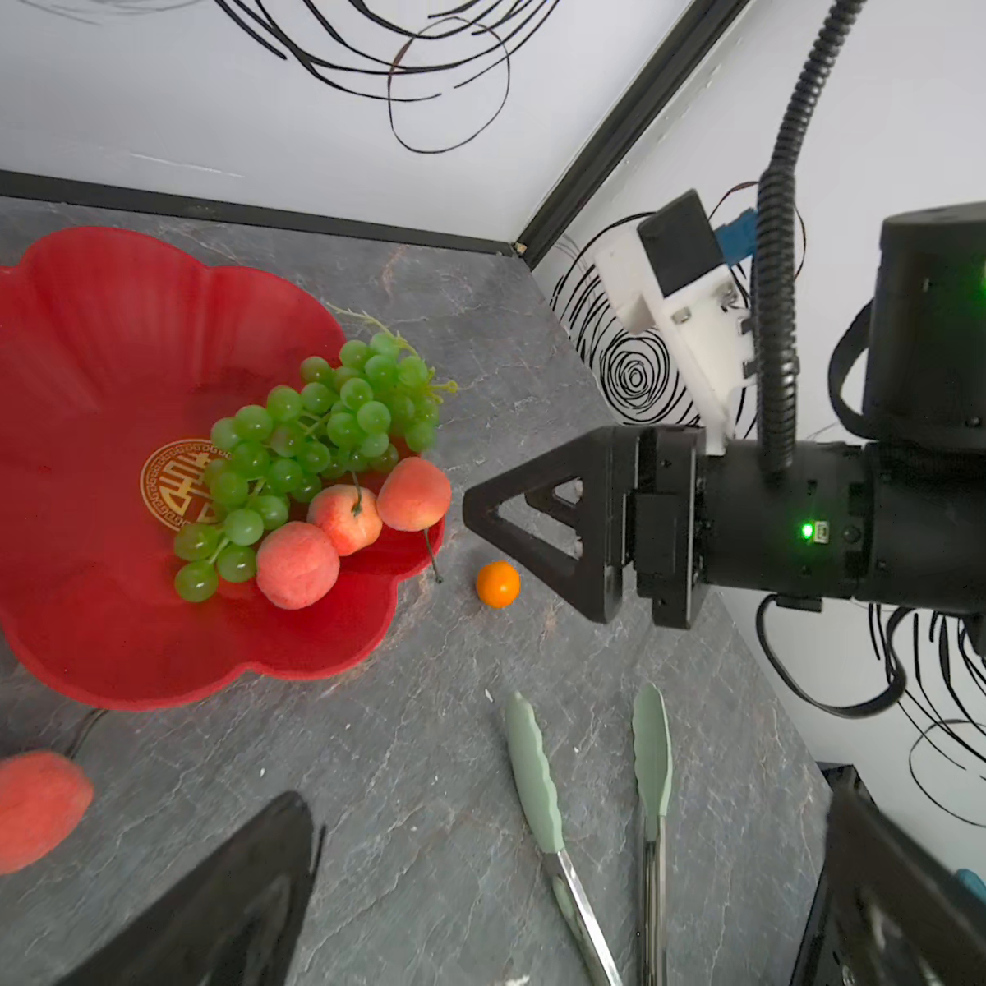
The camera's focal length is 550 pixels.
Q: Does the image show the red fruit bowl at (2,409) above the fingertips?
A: yes
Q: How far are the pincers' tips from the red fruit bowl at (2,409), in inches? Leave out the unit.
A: 13.0
